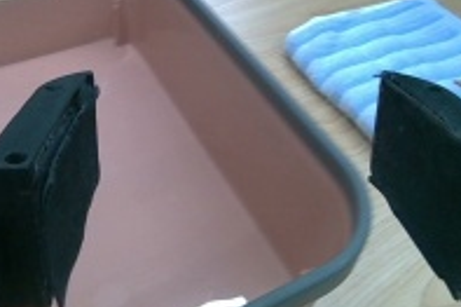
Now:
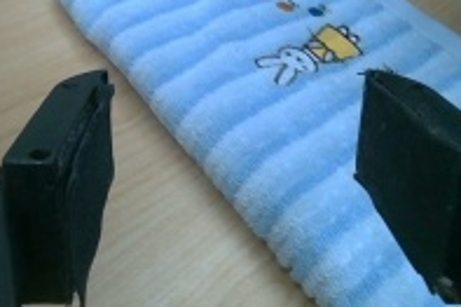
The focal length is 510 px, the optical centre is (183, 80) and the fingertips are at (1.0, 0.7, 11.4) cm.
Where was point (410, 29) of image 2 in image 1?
out of view
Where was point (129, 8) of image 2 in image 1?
[352, 72]
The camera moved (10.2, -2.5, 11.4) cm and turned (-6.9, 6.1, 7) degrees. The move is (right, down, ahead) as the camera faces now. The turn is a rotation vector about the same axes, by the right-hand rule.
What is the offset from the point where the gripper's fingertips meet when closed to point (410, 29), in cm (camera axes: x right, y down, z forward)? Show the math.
In image 1: out of view, so can't triangulate
Estimated depth ≈ 25.4 cm
Right of the camera = (x - centre x) × depth / focal length = (410 - 183) × 25.4 / 510 = 11.3 cm
Down from the camera = (y - centre y) × depth / focal length = (29 - 80) × 25.4 / 510 = -2.5 cm
From the fingertips = (right, down, depth) - fingertips = (11.3, -2.5, 25.4) - (1.0, 0.7, 11.4) = (10.3, -3.2, 14.0) cm
Is that point where the fingertips would close? no
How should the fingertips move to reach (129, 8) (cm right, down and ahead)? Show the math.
In image 1: (352, 72)
Lens distortion: small
Corrected for the turn = (352, 72) rotated by (6.9, -6.1, -7) degrees = (289, -6)
Disparity in x = 289 - 129 = 160 px
Pixels from centre = 289 - 183 = 106 px
Depth = (focal length × move right - pixels from centre × move ahead) / disparity = (510 × 10.2 - 106 × 11.4) / 160 = (5202 - 1208.4) / 160 = 3993.6 / 160 = 25.0 cm
Right of the camera = (x - centre x) × depth / focal length = (129 - 183) × 25.0 / 510 = -2.6 cm
Down from the camera = (y - centre y) × depth / focal length = (8 - 80) × 25.0 / 510 = -3.5 cm
From the fingertips = (right, down, depth) - fingertips = (-2.6, -3.5, 25.0) - (1.0, 0.7, 11.4) = (-3.6, -4.2, 13.6) cm
Is that point where the fingertips would close? no
